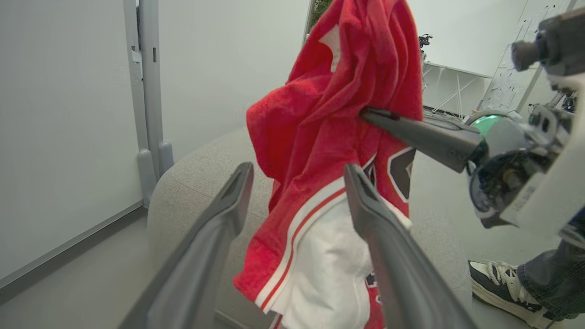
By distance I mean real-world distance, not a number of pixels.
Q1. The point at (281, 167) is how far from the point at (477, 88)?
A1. 400.6 cm

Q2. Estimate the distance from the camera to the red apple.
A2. not in view

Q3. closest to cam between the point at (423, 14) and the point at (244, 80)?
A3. the point at (244, 80)

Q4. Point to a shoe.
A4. (500, 285)

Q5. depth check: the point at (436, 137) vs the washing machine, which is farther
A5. no washing machine in this image

